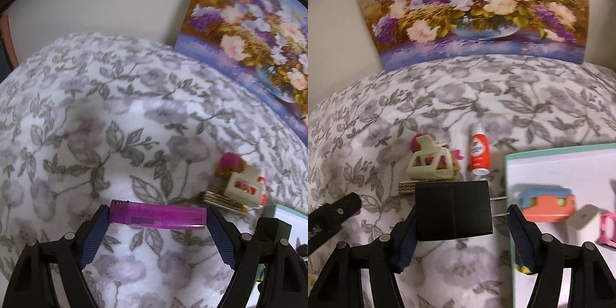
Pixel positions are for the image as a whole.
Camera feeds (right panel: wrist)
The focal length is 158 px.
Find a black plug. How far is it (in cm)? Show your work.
Pixel: (453, 211)
Opposite edges: (415, 212), (490, 208)
Apparent size = sqrt((490 - 415)**2 + (212 - 208)**2) = 75 px
Actual size ~ 4.9 cm
Depth = focal length * actual size / apparent size = 158 * 4.9 / 75 = 10.3 cm
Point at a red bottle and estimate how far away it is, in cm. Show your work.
Pixel: (479, 154)
Opposite edges: (469, 151), (490, 151)
Apparent size = 490 - 469 = 21 px
Actual size ~ 2.8 cm
Depth = focal length * actual size / apparent size = 158 * 2.8 / 21 = 21.1 cm
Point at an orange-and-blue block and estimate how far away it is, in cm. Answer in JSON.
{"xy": [548, 204], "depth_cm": 15.6}
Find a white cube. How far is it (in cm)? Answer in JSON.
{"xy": [586, 222], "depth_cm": 11.9}
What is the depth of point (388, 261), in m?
0.056
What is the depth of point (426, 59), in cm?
35.1
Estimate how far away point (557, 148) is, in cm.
17.2
